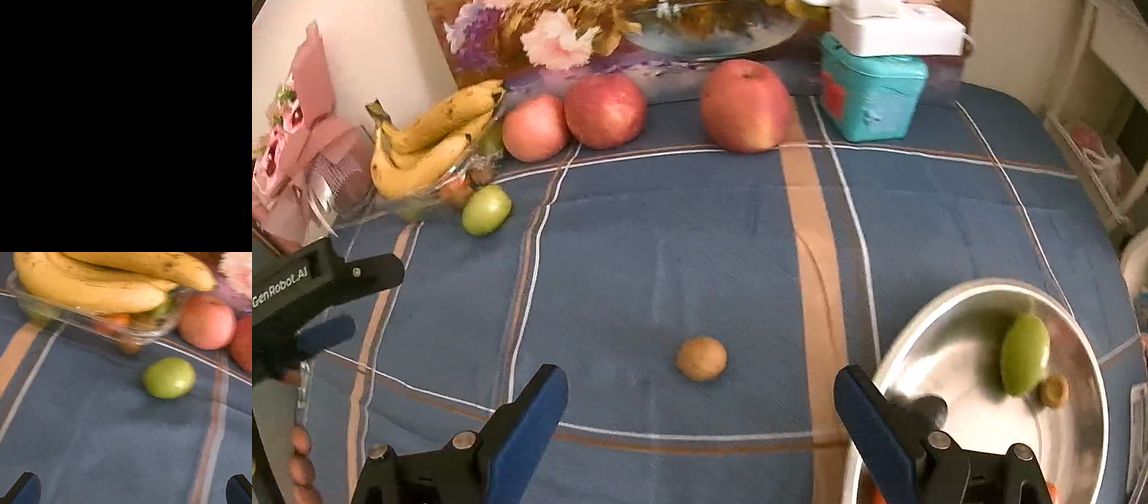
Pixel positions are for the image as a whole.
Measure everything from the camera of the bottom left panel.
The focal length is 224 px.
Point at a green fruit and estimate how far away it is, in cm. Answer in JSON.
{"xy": [168, 377], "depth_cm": 20.2}
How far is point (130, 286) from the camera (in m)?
0.186
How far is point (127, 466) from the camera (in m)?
0.191
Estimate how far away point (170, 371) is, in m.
0.202
